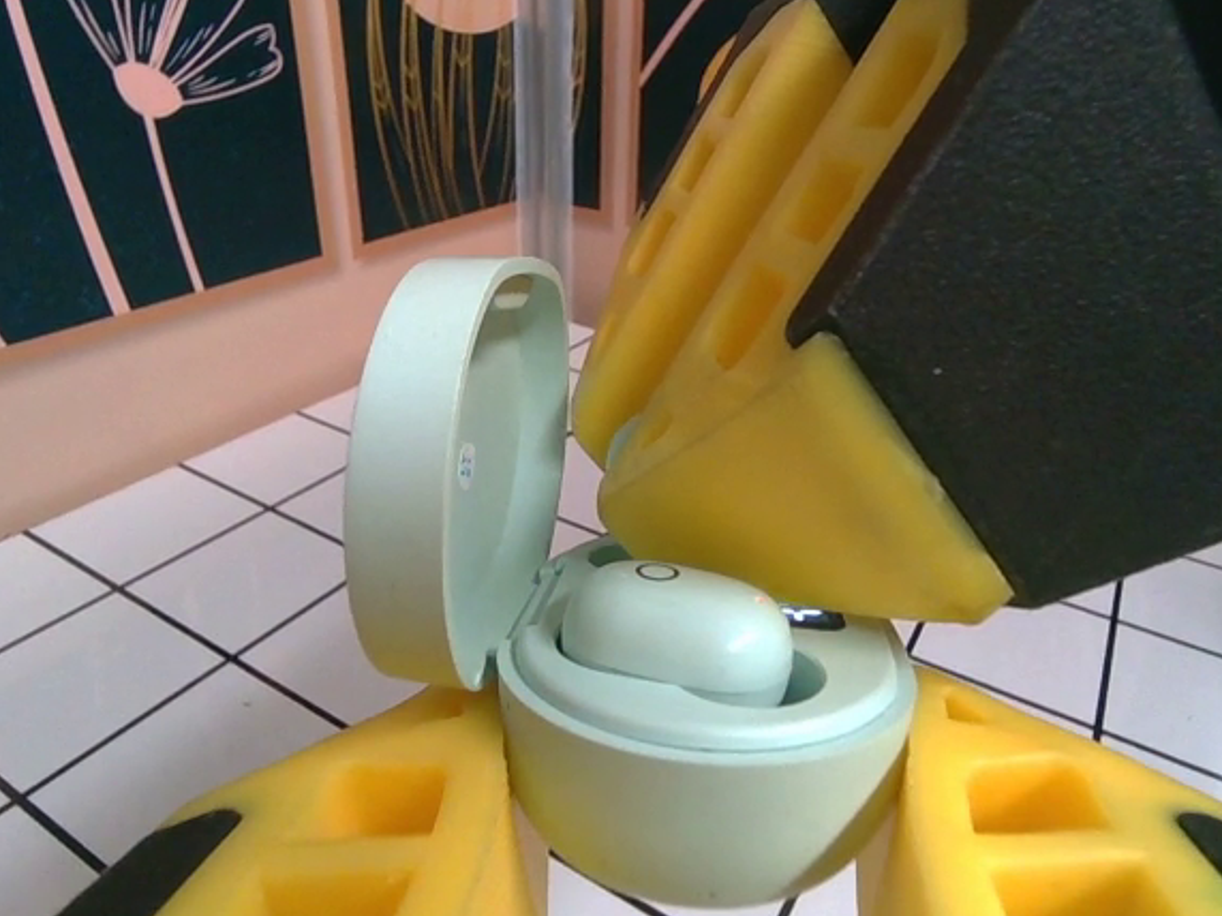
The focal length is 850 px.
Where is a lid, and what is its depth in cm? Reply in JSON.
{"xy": [495, 424], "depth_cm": 8.9}
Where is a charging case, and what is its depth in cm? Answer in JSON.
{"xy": [675, 795], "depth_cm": 6.6}
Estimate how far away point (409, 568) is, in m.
0.07
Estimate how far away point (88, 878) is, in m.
0.33
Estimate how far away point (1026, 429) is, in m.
0.07
